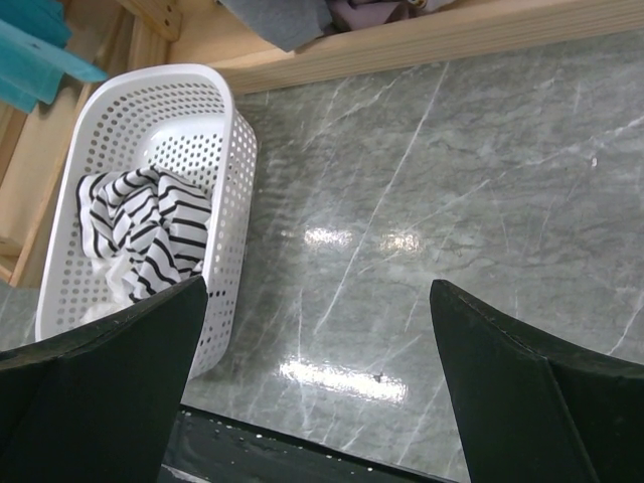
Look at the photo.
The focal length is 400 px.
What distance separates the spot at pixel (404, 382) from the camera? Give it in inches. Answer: 14.3
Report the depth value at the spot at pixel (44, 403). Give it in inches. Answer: 2.7
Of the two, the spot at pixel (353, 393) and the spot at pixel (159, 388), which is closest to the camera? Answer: spot at pixel (159, 388)
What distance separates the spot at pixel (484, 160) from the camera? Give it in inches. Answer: 14.4
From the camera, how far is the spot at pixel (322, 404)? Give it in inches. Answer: 15.4
